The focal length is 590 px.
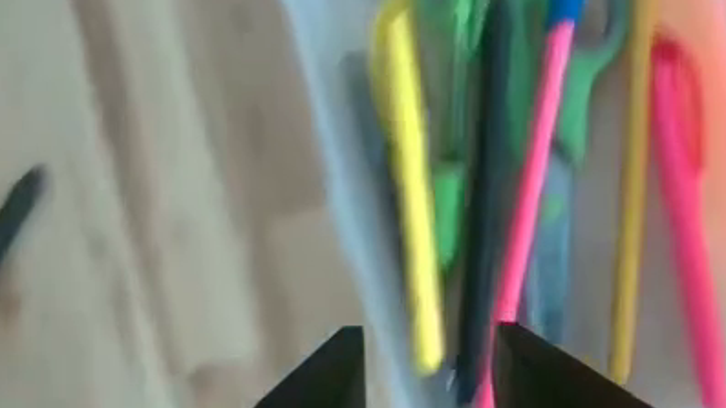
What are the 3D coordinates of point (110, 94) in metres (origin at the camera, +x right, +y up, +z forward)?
(-0.104, 0.045, 0.247)

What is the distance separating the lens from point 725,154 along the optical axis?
0.648ft

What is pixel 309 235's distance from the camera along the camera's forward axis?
0.756 ft

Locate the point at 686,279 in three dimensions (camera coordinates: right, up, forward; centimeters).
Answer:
(11.1, -2.6, 19.9)

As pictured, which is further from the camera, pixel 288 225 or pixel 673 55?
pixel 288 225

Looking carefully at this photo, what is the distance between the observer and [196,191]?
23.9 centimetres

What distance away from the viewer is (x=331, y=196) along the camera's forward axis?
23.0cm

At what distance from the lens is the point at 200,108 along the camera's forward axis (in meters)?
0.241

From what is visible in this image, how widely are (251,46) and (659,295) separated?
0.180m

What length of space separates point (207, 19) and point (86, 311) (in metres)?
0.130

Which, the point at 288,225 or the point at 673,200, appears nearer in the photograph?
the point at 673,200

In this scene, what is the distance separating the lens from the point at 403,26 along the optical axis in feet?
0.710

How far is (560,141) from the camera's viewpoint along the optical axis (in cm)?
20.7

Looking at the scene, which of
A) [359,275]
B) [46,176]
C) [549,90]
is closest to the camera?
[549,90]

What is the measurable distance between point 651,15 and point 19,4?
250mm

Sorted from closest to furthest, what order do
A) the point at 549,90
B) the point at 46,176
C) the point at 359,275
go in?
the point at 549,90 < the point at 359,275 < the point at 46,176

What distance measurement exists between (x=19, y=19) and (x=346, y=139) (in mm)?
152

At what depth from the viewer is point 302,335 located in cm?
22.8

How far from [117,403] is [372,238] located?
0.125 m

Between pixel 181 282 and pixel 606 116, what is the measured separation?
0.173m

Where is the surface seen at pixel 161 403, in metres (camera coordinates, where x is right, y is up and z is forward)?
(-0.082, -0.081, 0.235)

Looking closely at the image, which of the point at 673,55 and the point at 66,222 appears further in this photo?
the point at 66,222

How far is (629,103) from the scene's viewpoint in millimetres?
205
